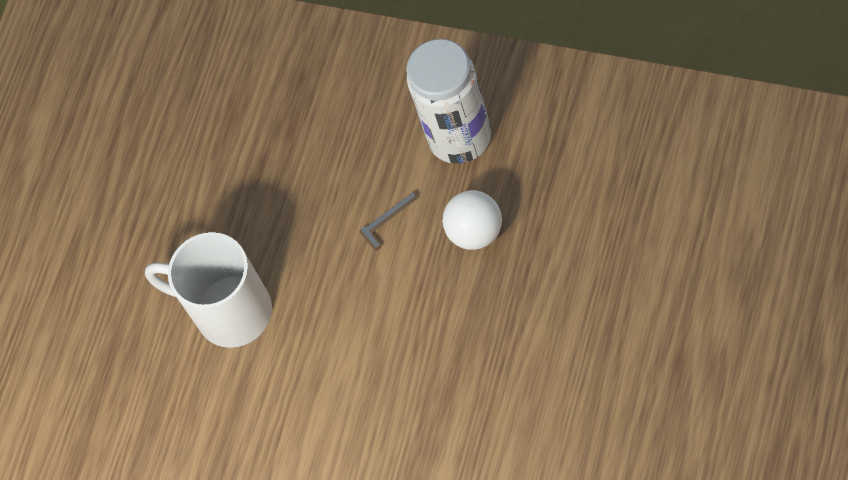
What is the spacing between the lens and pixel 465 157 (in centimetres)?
207.7

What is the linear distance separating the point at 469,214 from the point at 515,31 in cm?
101.6

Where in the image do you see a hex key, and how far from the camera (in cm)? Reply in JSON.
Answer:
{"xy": [383, 220], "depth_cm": 207.3}

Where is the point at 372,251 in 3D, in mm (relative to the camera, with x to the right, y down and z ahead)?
(-50, 11, 2070)

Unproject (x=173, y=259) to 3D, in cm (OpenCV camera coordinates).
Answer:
(-23.4, 1.8, 198.3)

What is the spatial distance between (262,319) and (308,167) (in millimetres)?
173

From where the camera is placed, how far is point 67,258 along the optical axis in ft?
6.950

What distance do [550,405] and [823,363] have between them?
0.834 feet

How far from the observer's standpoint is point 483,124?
2053mm

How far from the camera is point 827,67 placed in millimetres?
2887

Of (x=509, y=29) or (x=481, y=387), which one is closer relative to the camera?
(x=481, y=387)

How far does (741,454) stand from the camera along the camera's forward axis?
193.2 cm

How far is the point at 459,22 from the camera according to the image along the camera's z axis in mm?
3003

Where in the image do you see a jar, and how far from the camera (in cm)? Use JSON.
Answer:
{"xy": [448, 101], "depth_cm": 197.3}

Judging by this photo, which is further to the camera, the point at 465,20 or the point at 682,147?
the point at 465,20

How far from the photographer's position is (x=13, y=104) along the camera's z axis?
2.200 meters

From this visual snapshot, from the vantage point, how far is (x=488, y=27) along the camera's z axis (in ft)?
9.818

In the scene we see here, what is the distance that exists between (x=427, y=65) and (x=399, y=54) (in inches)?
7.30

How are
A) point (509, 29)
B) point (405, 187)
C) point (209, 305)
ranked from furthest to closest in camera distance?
point (509, 29)
point (405, 187)
point (209, 305)
